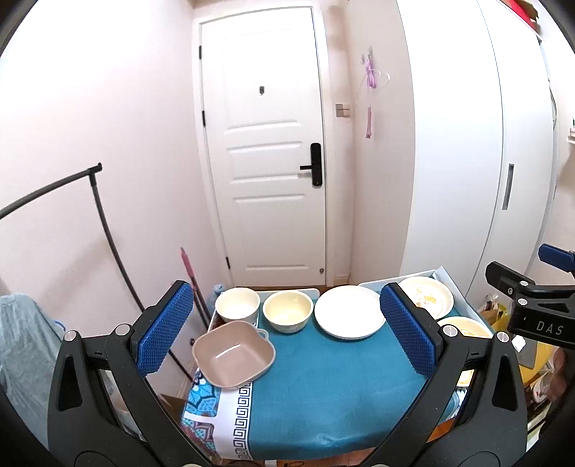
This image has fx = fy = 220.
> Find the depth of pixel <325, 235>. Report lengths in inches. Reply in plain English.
Its depth is about 55 inches.
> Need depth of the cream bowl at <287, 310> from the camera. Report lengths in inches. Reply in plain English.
Roughly 20 inches.
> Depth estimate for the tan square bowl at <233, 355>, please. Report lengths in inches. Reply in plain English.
That's 16 inches.
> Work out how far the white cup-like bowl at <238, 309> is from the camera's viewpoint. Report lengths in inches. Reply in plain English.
Maybe 21 inches.
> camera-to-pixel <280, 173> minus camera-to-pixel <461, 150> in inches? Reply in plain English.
Roughly 32 inches farther from the camera.
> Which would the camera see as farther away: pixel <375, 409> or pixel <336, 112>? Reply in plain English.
Pixel <336, 112>, by depth.
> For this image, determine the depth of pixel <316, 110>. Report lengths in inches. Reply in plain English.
Close to 44 inches.
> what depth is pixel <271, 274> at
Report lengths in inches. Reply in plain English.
Roughly 61 inches from the viewpoint.
